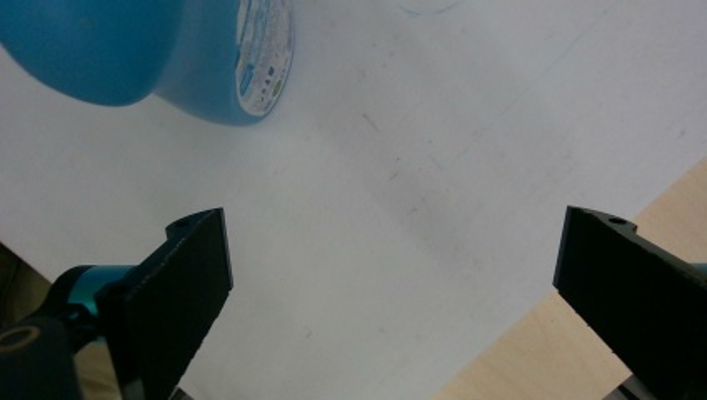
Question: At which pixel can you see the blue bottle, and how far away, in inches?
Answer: (169, 57), 3.7 inches

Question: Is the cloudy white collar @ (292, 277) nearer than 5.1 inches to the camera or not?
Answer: There isn't a cloudy white collar in this view.

